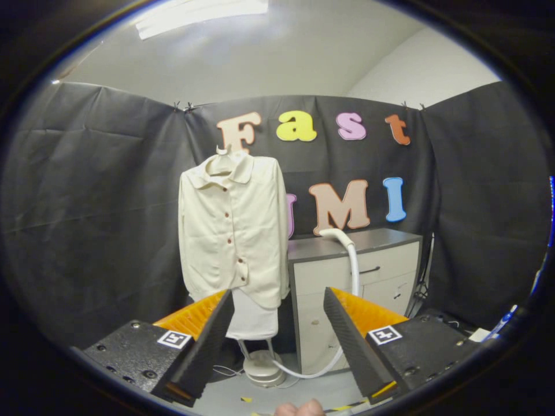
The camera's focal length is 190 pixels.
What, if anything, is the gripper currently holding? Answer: It is holding nothing.
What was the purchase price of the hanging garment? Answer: The photo cannot show that.
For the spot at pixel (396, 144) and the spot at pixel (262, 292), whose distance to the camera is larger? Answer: spot at pixel (396, 144)
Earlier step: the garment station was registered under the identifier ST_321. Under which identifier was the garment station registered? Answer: ST_321
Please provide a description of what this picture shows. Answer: A two-jawed gripper faces a cream button-up shirt on a hanger, beside a grey cabinet with a white hose and nozzle on top, in front of black curtains decorated with colourful letters.
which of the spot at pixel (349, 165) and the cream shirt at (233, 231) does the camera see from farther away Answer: spot at pixel (349, 165)
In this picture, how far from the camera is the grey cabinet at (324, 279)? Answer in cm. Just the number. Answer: 59.7
